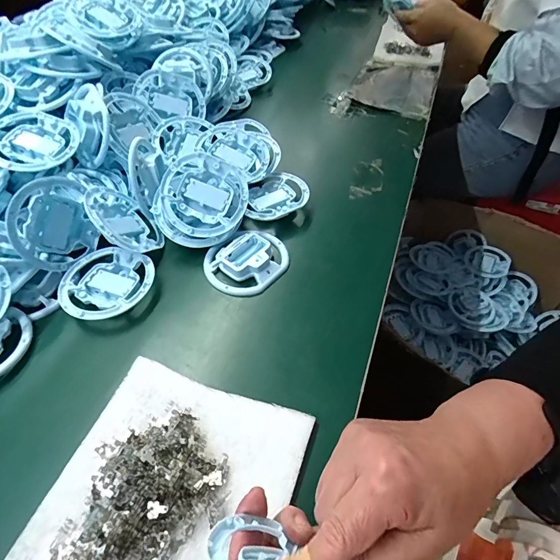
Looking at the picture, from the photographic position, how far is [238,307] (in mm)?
420

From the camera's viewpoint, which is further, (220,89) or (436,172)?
(436,172)

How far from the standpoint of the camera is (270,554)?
22.1 cm

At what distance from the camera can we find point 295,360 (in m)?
0.377

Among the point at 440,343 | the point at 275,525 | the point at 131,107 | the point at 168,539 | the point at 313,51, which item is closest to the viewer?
the point at 275,525

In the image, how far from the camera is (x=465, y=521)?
8.16 inches

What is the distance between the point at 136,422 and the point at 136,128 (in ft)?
1.342

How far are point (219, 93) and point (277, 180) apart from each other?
8.81 inches

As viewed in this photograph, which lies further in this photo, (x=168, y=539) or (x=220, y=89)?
(x=220, y=89)

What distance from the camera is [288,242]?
488 millimetres

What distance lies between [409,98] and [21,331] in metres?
0.750

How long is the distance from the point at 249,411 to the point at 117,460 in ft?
0.382

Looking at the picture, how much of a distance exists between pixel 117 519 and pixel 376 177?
0.526 m

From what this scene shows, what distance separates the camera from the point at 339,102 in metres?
0.715

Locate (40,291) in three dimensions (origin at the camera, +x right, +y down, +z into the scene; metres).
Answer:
(-0.280, 0.014, 0.424)

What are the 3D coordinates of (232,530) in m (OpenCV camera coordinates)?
(-0.029, 0.152, 0.219)

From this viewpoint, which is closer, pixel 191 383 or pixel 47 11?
pixel 191 383

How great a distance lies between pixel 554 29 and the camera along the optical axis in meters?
0.550

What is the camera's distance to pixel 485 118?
0.792 m

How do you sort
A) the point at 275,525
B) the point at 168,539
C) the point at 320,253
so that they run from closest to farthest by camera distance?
the point at 275,525
the point at 168,539
the point at 320,253

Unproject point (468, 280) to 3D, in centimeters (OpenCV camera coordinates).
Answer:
(45.9, 0.2, 88.1)

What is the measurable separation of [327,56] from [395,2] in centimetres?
24.3

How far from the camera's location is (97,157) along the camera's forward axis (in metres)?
0.484
